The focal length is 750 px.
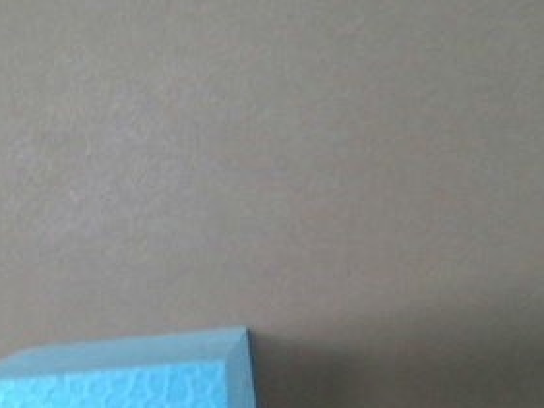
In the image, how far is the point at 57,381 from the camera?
0.14 meters

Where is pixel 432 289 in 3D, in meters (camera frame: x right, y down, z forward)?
(0.040, 0.022, 0.195)

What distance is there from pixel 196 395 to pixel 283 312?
0.06 m

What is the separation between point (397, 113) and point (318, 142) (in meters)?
0.02

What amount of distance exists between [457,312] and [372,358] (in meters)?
0.02

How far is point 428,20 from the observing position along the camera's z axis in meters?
0.20

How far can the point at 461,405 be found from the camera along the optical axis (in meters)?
0.19

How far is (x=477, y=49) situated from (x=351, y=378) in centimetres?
8.8

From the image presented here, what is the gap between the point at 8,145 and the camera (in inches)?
7.91

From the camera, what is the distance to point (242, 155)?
199 millimetres

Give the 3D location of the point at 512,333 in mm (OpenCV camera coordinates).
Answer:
(59, 32, 194)

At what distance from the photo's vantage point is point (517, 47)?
200 mm

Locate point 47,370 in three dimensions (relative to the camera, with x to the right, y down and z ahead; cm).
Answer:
(-4.5, 3.4, 14.6)

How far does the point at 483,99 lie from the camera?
7.82 inches

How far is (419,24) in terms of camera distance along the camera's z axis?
0.657ft

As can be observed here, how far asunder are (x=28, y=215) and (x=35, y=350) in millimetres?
38

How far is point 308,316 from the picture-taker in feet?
0.64

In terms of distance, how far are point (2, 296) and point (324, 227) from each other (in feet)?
0.29
